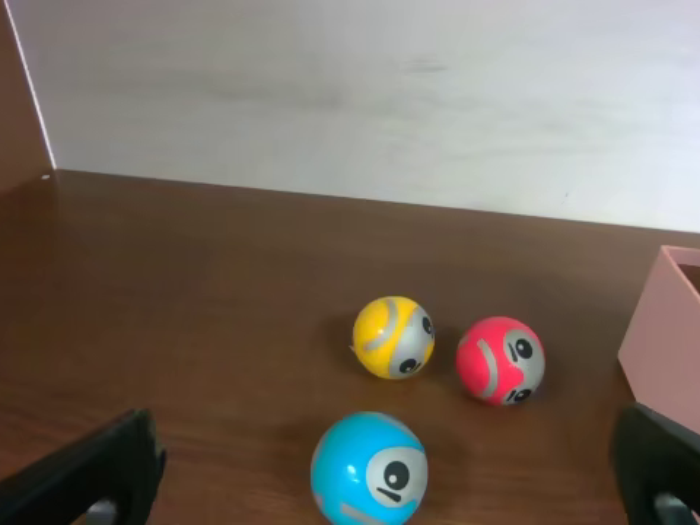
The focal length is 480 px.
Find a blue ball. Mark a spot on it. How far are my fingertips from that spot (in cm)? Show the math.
Where the fingertips would meet: at (387, 431), depth ≈ 9.5 cm
Blue ball: at (368, 460), depth ≈ 22.1 cm
Forward = object depth - fingertip depth = 22.1 - 9.5 = 12.6 cm
Right of the fingertips ≈ -1.0 cm
Down from the fingertips ≈ 5.8 cm
Total distance = sqrt(forward^2 + right^2 + down^2) = sqrt(12.6^2 + (-1.0)^2 + 5.8^2) = 13.9 cm
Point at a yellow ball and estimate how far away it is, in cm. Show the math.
Pixel: (394, 330)
Edge pixels: (393, 296), (393, 378)
Size in the image = 378 - 296 = 82 px
Real size ≈ 5.7 cm
Distance from the camera = focal length * real size / size in the image = 480 * 5.7 / 82 = 33.4 cm
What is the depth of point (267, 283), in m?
0.46
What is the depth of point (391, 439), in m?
0.23
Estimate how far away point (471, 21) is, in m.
0.54
